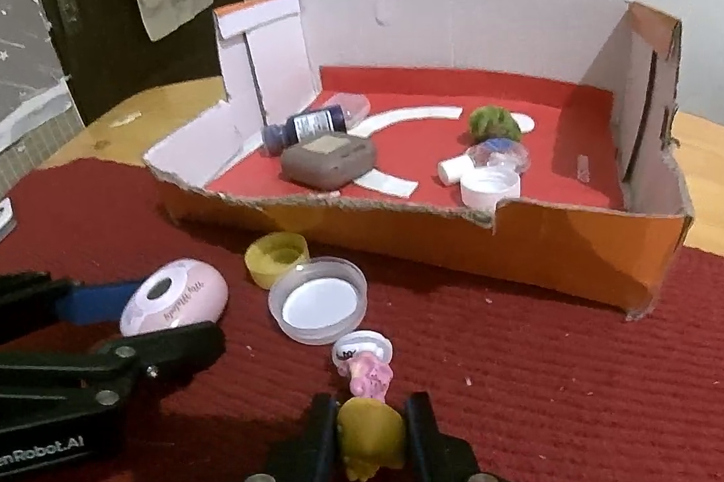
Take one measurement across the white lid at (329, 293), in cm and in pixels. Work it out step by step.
Actual size ≈ 4.1 cm
Edge pixels: (279, 325), (362, 274)
Size in the image = √((362 - 279)² + (325 - 274)²) = 97 px
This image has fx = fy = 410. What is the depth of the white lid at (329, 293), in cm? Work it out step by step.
Distance from the camera = focal length · actual size / size in the image = 410 · 4.1 / 97 = 17.3 cm
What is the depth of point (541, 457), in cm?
12.1
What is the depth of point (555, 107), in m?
0.274
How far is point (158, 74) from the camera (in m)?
1.072
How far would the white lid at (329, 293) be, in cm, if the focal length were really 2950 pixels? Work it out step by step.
Distance from the camera = focal length · actual size / size in the image = 2950 · 4.1 / 97 = 124.7 cm
